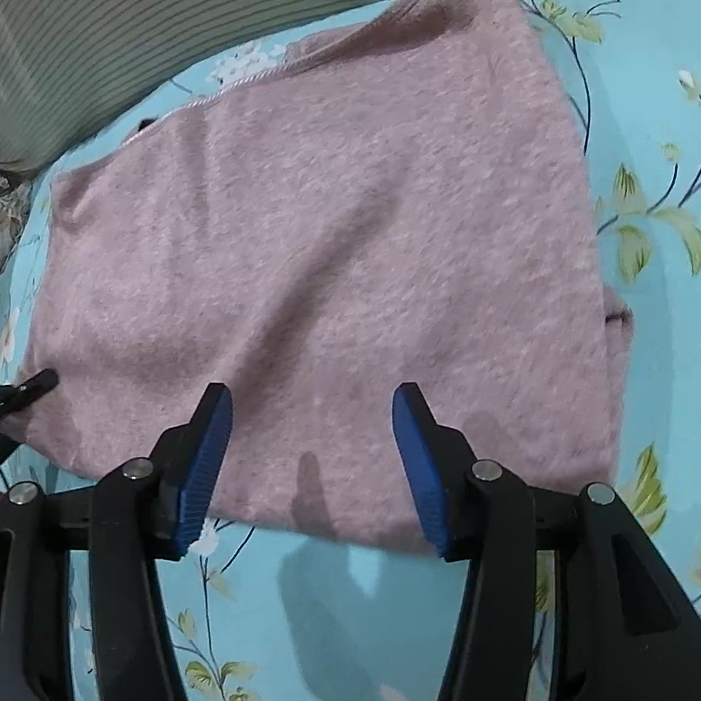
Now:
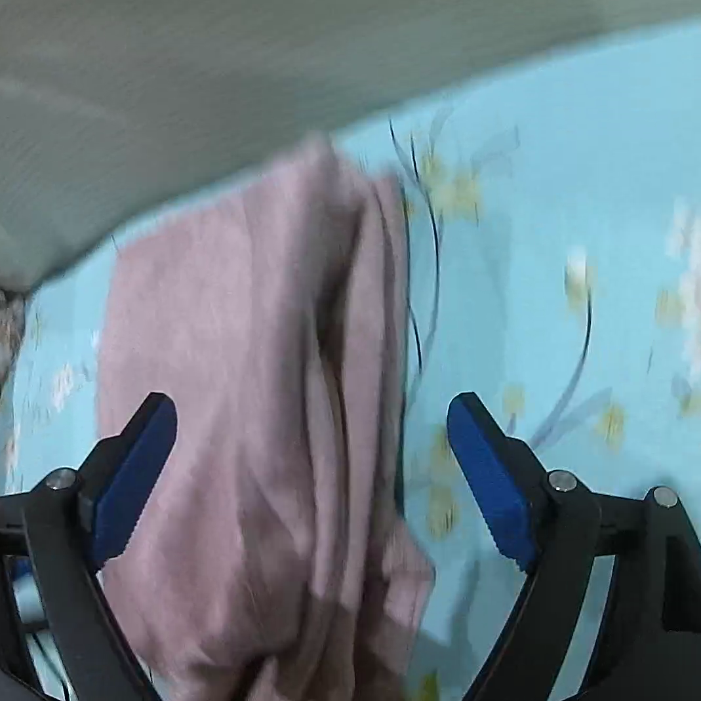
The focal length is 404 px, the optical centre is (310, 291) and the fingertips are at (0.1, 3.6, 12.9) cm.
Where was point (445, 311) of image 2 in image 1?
[596, 91]
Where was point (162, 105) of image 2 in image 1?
out of view
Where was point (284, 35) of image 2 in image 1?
out of view
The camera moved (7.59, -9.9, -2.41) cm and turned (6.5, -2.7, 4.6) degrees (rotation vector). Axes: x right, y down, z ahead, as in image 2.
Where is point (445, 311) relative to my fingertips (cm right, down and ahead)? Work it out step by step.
In image 1: (596, 91)
Lens distortion: too large to triangulate
Estimated depth: about 16.8 cm
Right of the camera: about 5.9 cm
Down from the camera: about 0.9 cm
From the fingertips = (right, down, depth) - fingertips = (5.9, 0.9, 16.8) - (0.1, 3.6, 12.9) = (5.8, -2.7, 3.9) cm
Between the fingers? no
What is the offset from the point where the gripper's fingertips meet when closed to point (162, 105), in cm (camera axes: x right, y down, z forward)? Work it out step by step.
In image 1: out of view, so can't triangulate
Estimated depth: about 26.0 cm
Right of the camera: about -10.9 cm
Down from the camera: about -13.6 cm
From the fingertips = (right, down, depth) - fingertips = (-10.9, -13.6, 26.0) - (0.1, 3.6, 12.9) = (-11.0, -17.2, 13.1) cm
Between the fingers? no
